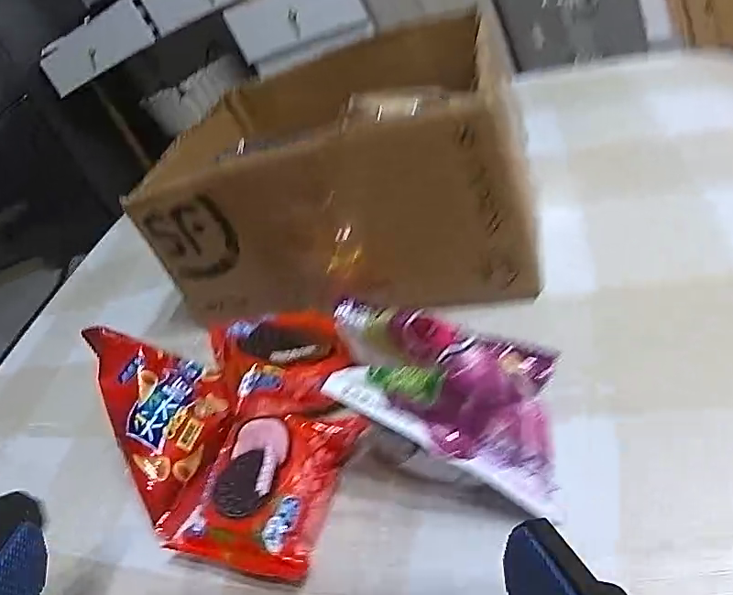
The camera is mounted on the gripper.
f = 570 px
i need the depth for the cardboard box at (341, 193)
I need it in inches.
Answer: 8.8 inches
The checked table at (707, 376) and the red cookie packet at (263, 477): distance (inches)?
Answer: 6.7 inches
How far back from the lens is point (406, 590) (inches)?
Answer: 6.3 inches
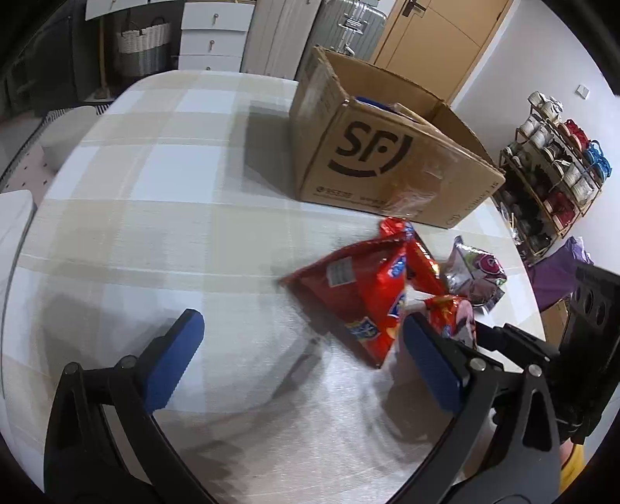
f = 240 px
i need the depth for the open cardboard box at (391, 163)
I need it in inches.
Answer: 6.6 inches
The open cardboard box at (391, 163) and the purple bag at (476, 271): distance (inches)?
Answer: 4.9 inches
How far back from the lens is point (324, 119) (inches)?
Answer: 5.8 inches
